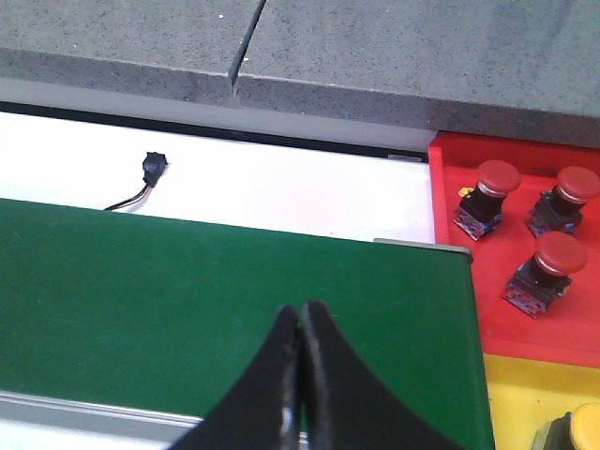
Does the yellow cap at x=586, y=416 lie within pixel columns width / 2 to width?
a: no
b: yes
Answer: b
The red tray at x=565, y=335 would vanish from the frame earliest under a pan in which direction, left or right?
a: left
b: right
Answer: a
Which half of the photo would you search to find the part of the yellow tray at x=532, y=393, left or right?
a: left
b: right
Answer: b
